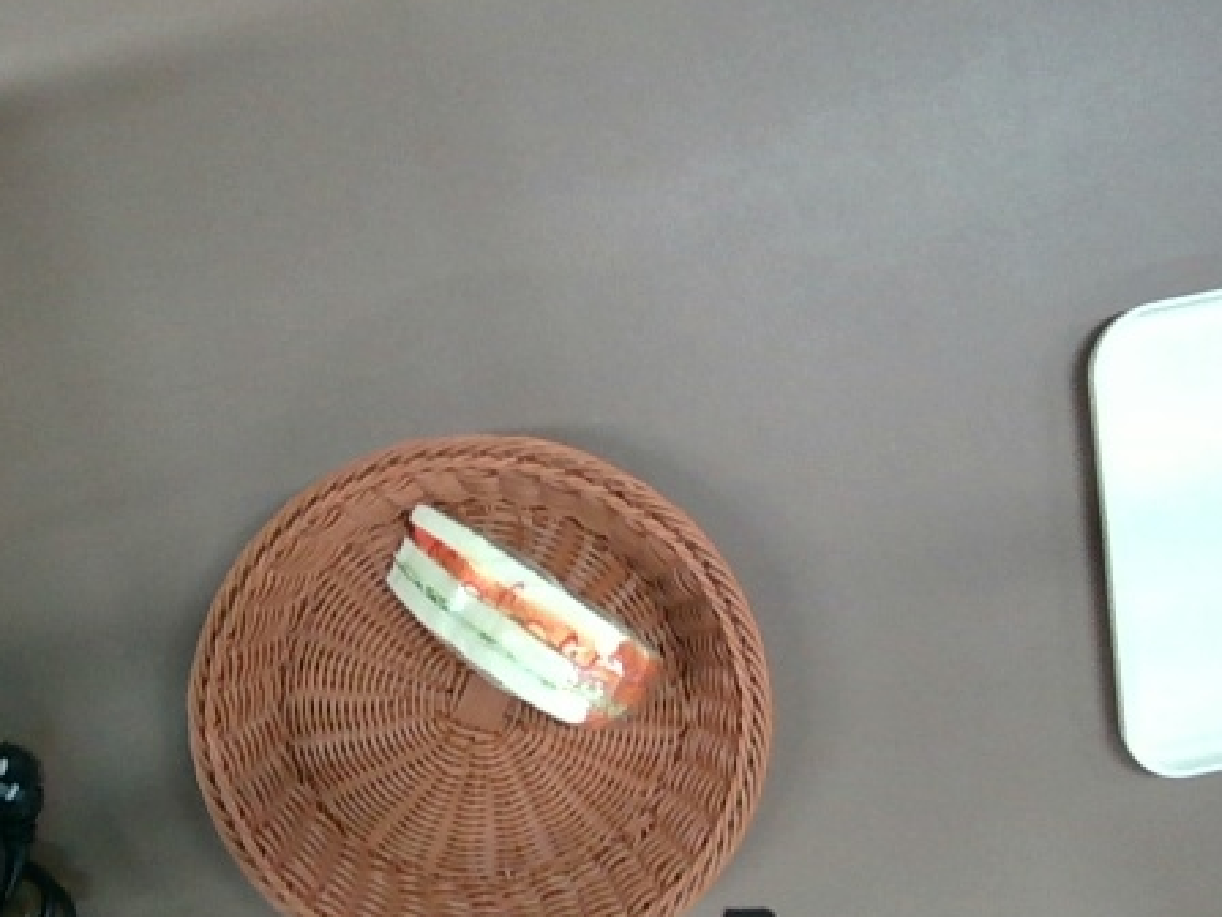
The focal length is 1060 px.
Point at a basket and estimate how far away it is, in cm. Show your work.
Pixel: (465, 839)
Edge pixels: (192, 712), (770, 712)
Apparent size = 770 - 192 = 578 px
True size ≈ 29.3 cm
Depth = focal length · true size / apparent size = 1060 · 29.3 / 578 = 53.7 cm
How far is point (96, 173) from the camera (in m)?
0.531
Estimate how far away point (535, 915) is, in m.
0.587
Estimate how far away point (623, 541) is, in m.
0.546
